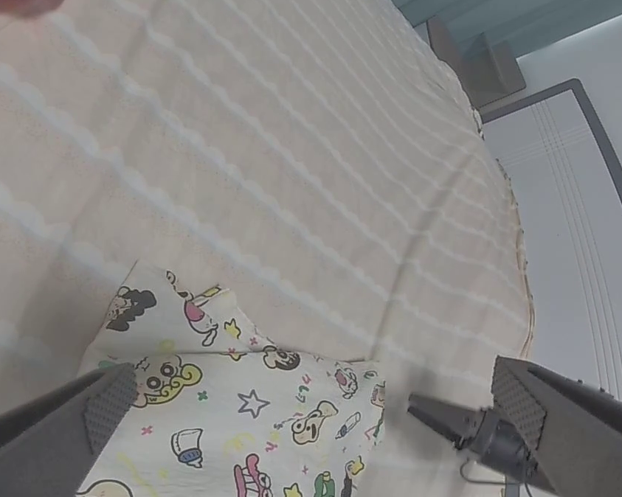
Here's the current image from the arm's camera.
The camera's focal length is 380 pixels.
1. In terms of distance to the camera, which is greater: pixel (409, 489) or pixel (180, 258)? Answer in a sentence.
Pixel (409, 489) is the more distant one.
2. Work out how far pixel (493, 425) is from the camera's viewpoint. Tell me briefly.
Roughly 388 mm from the viewpoint.
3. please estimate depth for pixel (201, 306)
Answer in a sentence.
The depth is 313 mm.
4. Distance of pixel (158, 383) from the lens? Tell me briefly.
Somewhere near 245 mm.
